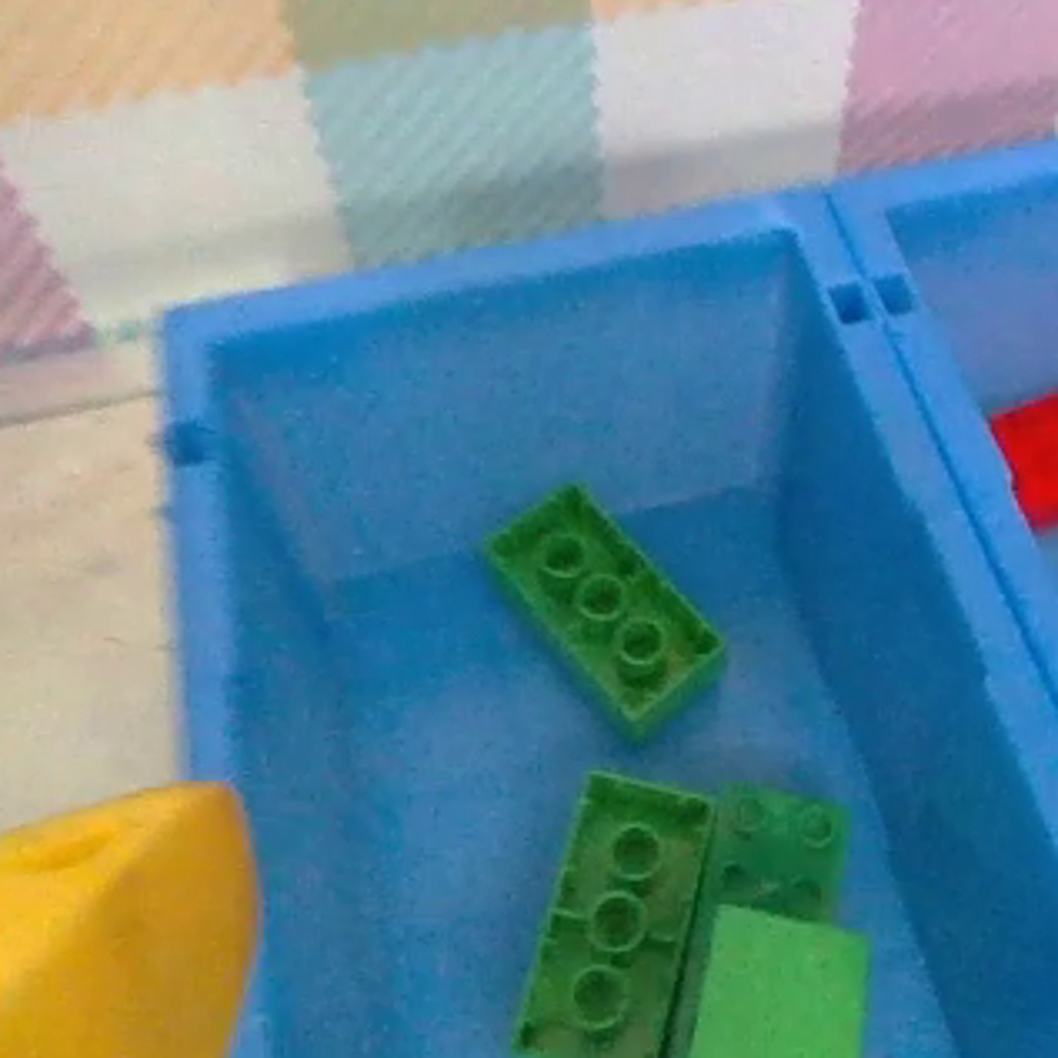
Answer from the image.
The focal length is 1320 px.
Which has the larger depth value, the green brick @ x=779, y=1029 or the green lego @ x=645, y=652? The green lego is farther.
Report the longest visible dimension of the green lego @ x=645, y=652. Approximately 6.7 cm.
How wide must the gripper open to fit around the green lego @ x=645, y=652? My estimate is 3.3 cm.
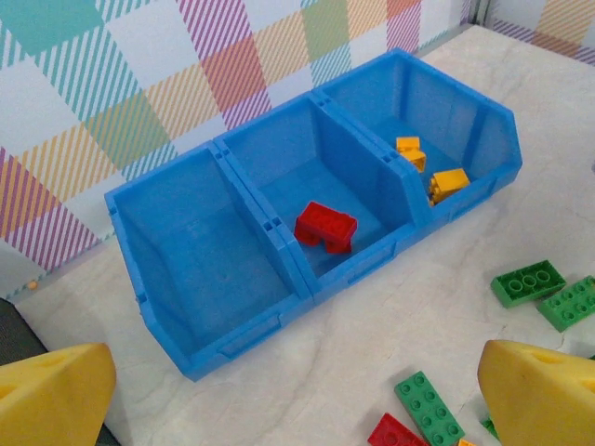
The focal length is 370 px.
Report the longest visible dimension of the blue tray @ x=221, y=273. Approximately 45.4 cm.
How wide must the gripper open to fit around the blue tray @ x=221, y=273? My estimate is 24.7 cm.
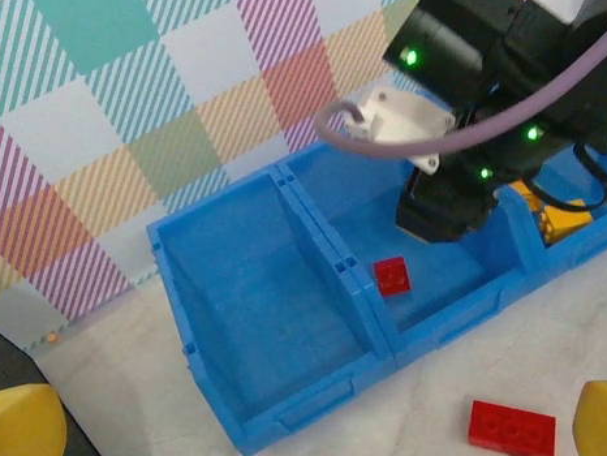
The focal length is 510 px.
How wide must the gripper open to fit around the red lego @ x=507, y=430? My estimate is 3.5 cm.
